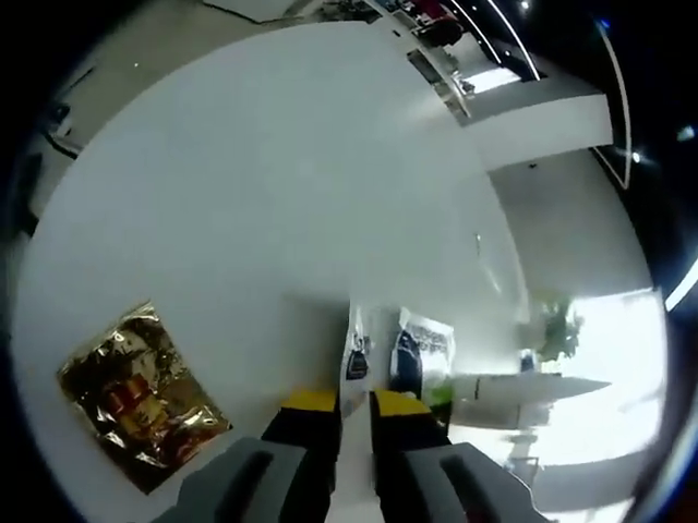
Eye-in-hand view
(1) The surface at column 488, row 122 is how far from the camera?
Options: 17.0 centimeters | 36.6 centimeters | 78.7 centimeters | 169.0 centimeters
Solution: 169.0 centimeters
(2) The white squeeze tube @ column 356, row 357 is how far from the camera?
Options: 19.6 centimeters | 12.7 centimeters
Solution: 12.7 centimeters
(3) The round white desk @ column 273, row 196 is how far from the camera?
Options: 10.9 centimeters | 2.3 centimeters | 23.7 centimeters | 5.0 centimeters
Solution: 10.9 centimeters
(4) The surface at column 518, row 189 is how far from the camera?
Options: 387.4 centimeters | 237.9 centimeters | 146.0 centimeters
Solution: 237.9 centimeters
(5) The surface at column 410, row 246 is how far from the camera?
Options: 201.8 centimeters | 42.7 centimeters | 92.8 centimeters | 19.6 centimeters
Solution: 19.6 centimeters
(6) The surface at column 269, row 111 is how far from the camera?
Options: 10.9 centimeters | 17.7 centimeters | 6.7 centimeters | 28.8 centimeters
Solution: 10.9 centimeters
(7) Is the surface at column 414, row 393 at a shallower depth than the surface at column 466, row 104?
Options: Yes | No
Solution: Yes
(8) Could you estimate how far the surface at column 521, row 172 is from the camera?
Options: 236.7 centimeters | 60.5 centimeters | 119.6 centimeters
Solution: 236.7 centimeters
